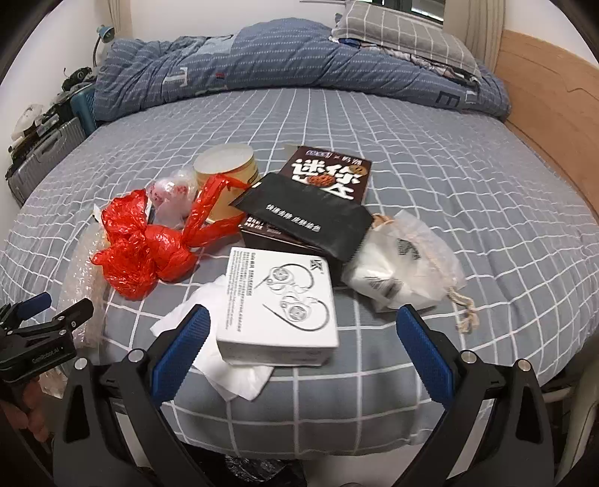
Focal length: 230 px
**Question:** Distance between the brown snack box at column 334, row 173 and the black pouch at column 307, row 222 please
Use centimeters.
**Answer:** Somewhere around 8 cm.

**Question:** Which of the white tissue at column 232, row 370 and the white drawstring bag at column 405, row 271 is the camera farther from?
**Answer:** The white drawstring bag is the more distant one.

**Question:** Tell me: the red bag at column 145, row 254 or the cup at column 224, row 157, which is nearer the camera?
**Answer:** The red bag is closest.

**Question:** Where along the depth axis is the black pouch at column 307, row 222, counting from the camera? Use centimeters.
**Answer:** The depth is 18 cm.

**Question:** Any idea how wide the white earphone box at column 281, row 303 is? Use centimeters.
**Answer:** That'd be about 7 cm.

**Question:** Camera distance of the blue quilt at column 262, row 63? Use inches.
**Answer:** Close to 25 in.

